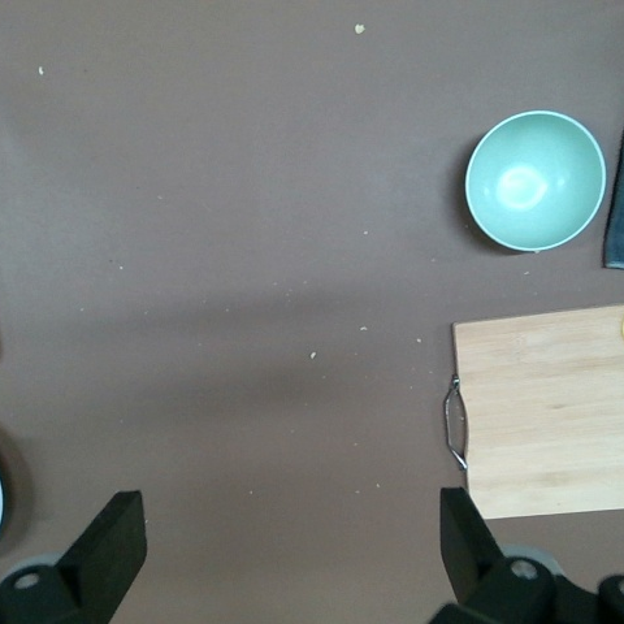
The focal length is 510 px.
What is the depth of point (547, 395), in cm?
56.0
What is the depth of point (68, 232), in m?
0.59
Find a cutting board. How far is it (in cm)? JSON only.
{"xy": [585, 411], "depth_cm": 55.9}
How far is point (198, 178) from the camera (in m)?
0.56
